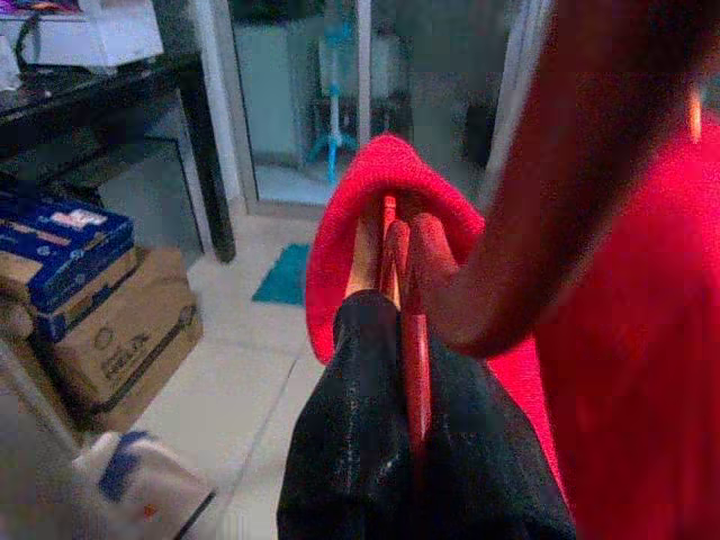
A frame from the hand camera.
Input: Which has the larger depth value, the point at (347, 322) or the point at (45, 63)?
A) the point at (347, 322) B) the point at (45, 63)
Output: B) the point at (45, 63)
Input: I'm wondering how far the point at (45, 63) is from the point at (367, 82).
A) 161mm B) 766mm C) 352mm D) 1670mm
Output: B) 766mm
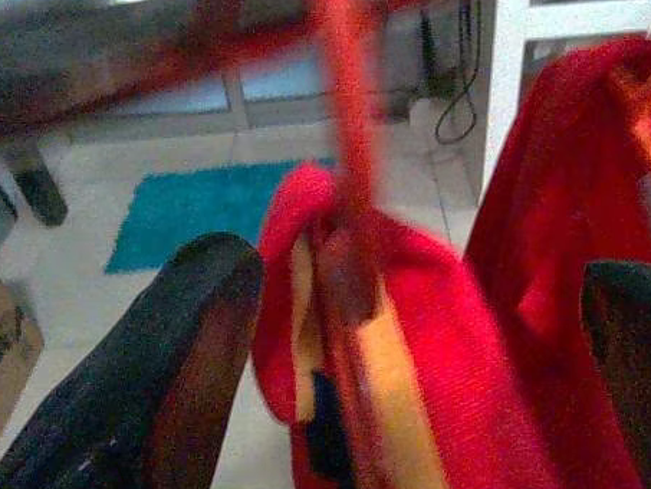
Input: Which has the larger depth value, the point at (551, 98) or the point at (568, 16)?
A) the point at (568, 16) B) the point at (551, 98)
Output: A) the point at (568, 16)
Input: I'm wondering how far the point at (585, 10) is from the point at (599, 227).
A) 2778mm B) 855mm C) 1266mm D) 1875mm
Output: B) 855mm
